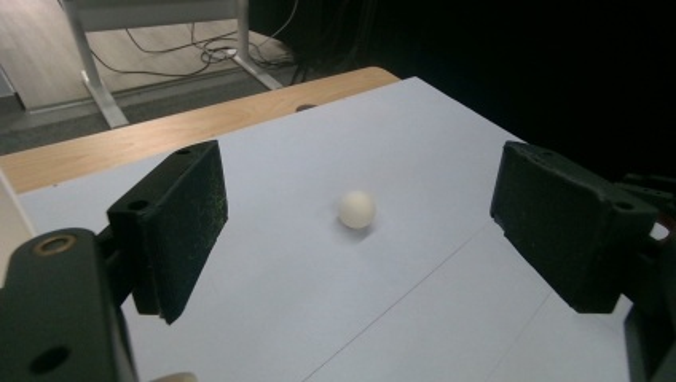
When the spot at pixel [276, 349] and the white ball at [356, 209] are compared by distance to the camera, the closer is the spot at pixel [276, 349].
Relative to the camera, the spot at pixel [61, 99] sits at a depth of 156.2 cm.
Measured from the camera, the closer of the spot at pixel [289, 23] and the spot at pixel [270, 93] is the spot at pixel [270, 93].
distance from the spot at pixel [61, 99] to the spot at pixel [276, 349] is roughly 185.4 cm
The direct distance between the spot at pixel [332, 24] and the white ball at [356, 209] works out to 175.5 cm.
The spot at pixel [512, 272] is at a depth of 36.8 cm.
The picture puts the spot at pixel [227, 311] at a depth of 28.3 cm.
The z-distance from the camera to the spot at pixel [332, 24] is 184.8 cm.
